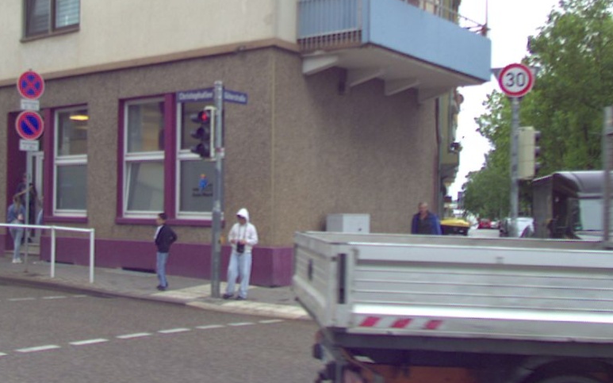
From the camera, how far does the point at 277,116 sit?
1489cm

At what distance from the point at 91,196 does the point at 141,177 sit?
1.29 meters

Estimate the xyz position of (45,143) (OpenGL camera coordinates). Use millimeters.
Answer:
(-6316, 1142, -18457)

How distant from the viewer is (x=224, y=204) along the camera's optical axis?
50.8 ft

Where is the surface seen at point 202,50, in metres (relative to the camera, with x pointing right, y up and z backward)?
(-2.12, 2.77, -15.87)

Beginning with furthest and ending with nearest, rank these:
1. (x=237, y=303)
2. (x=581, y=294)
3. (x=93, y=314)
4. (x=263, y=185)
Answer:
(x=263, y=185), (x=237, y=303), (x=93, y=314), (x=581, y=294)

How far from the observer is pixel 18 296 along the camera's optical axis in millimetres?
13304

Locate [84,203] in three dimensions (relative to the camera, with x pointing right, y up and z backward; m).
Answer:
(-5.21, -0.28, -18.06)

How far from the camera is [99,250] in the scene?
679 inches

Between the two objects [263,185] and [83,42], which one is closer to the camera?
[263,185]

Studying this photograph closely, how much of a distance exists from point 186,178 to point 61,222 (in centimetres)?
393

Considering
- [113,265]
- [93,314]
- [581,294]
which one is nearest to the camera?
[581,294]

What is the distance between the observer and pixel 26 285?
1493 cm

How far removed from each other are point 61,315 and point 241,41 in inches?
265

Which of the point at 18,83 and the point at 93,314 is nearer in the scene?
the point at 93,314

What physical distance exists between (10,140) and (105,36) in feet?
13.8

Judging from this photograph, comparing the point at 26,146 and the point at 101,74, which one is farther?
the point at 101,74

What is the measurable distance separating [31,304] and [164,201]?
15.4 ft

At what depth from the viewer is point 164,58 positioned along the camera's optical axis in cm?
1625

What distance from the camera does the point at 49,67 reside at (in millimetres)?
18435

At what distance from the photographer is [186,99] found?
1630 centimetres

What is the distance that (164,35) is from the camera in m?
16.4

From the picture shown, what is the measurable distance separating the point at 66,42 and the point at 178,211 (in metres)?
5.19
